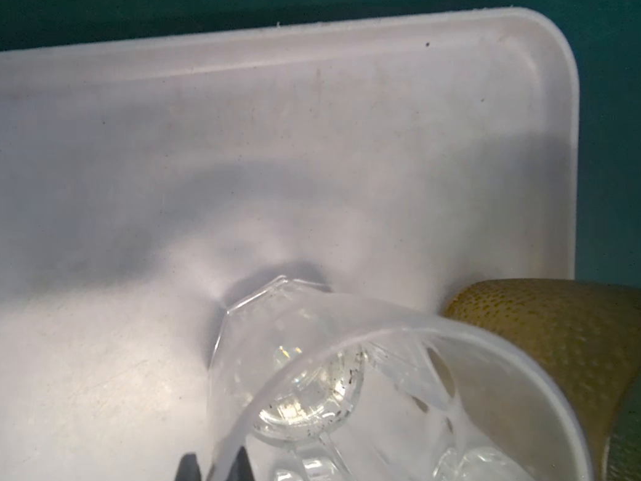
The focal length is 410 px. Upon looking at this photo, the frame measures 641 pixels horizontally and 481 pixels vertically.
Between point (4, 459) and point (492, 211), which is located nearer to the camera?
point (4, 459)

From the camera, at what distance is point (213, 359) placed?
164mm

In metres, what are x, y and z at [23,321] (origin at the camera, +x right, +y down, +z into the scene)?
(-0.106, 0.028, 0.127)

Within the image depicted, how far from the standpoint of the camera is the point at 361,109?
6.91 inches

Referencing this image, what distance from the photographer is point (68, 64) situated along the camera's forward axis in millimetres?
122

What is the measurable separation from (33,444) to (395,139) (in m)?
0.18

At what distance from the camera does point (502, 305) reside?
7.53 inches

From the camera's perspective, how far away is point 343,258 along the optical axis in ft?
0.60

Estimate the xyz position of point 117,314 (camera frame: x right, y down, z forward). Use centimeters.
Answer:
(-7.7, 2.7, 14.3)

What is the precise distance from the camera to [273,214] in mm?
165

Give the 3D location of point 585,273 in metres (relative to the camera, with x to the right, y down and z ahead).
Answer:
(0.123, 0.014, 0.248)

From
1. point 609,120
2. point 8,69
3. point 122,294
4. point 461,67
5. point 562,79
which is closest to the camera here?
point 8,69

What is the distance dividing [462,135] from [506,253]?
0.187ft

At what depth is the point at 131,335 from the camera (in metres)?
0.15

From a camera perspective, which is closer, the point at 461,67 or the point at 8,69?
the point at 8,69

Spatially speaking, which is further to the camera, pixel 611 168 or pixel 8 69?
pixel 611 168

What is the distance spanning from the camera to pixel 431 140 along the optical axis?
7.57 inches

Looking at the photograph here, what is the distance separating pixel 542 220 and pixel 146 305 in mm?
183

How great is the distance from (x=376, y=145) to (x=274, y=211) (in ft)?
0.16

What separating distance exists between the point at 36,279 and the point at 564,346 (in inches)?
7.15

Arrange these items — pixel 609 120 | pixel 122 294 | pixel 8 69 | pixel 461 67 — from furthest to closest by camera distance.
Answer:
1. pixel 609 120
2. pixel 461 67
3. pixel 122 294
4. pixel 8 69

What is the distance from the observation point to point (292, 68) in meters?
0.16

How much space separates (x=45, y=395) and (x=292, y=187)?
0.12 meters
